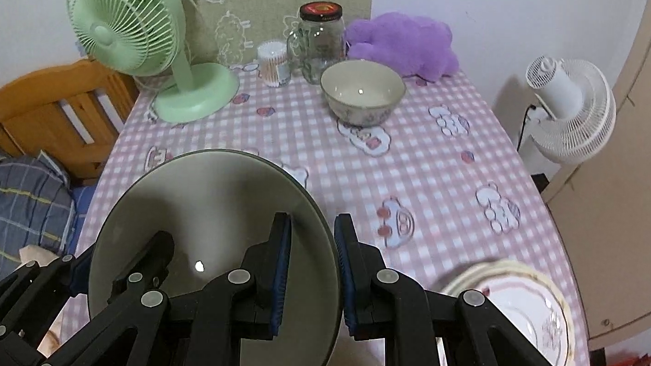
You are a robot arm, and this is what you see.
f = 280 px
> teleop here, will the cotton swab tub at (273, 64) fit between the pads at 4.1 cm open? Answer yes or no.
No
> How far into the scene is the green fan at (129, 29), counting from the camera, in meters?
Roughly 0.278 m
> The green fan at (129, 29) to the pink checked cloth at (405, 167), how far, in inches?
Roughly 16.2 in
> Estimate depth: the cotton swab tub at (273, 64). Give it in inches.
Roughly 18.8 in
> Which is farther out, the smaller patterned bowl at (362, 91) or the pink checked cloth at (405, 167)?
The smaller patterned bowl
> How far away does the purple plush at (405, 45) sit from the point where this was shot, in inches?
Roughly 18.6 in
